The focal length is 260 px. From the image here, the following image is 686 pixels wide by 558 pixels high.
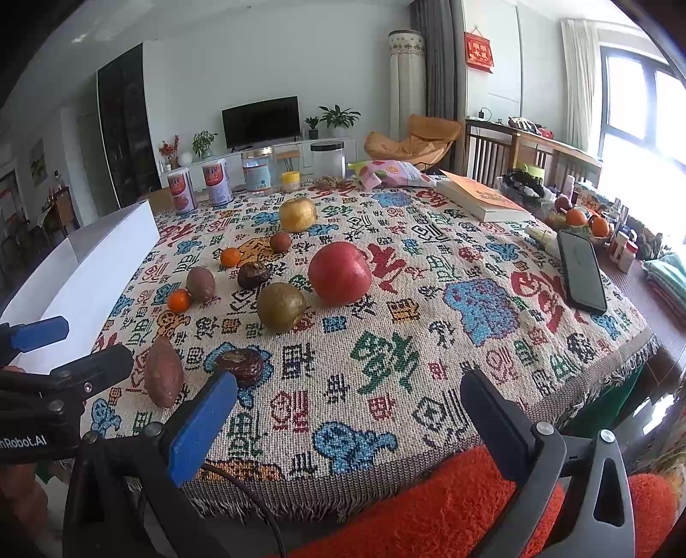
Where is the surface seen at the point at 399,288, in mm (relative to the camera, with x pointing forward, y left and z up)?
(309, -62, 8)

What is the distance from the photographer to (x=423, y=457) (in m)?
0.158

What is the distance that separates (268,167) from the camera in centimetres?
58.6

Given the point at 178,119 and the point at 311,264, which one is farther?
the point at 178,119

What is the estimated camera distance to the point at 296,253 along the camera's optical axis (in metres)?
0.385

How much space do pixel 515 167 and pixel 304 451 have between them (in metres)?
2.162

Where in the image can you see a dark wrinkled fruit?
(240, 366)

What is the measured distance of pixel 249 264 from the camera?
12.65 inches

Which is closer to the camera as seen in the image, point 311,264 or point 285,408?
point 285,408

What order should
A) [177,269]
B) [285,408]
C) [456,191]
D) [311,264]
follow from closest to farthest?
[285,408]
[311,264]
[177,269]
[456,191]

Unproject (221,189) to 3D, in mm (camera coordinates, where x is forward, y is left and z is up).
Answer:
(579, 320, 269)

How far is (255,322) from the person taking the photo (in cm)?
27.5

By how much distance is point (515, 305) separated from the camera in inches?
10.69

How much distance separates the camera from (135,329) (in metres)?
0.268

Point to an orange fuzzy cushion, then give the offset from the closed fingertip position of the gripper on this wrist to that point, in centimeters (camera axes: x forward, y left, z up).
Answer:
(429, 507), offset (-1.9, -4.6, -8.6)

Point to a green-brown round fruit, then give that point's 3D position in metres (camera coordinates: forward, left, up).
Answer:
(281, 307), at (0.239, 0.061, -0.011)

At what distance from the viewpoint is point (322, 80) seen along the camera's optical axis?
86.54 inches

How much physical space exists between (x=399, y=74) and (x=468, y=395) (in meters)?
3.134

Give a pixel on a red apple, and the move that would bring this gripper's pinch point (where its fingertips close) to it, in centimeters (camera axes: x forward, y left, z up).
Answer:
(340, 273), offset (12.6, 0.8, 5.8)

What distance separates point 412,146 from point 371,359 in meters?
2.332

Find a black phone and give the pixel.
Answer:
[581, 271]

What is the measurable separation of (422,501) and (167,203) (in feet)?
10.583
